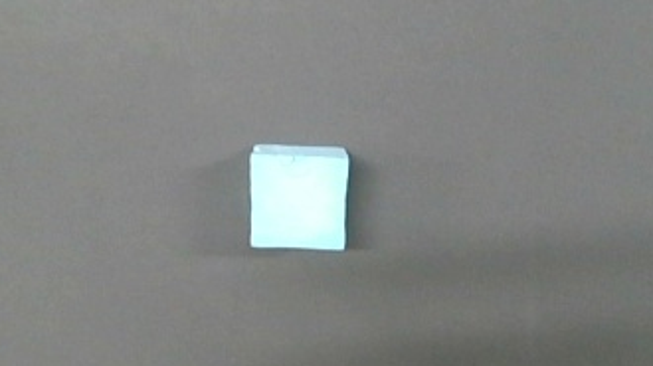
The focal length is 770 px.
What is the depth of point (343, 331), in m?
0.570
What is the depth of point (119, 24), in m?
0.512
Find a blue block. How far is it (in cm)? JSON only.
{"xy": [297, 200], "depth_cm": 48.5}
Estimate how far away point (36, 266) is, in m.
0.554
